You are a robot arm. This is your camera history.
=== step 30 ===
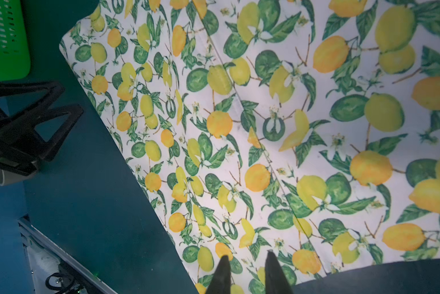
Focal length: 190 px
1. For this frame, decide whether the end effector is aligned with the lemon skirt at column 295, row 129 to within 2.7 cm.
no
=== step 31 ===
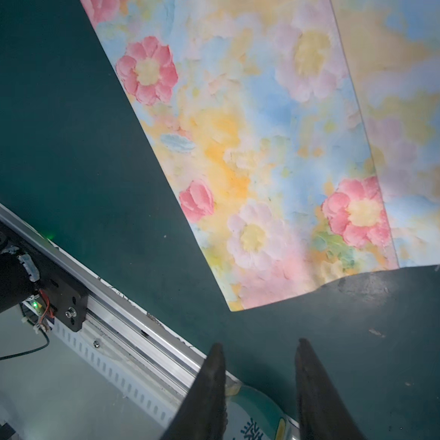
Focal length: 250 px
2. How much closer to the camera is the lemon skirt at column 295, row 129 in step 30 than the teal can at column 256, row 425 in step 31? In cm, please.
6.3 cm
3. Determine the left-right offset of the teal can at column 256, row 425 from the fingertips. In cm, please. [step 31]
right by 0.2 cm
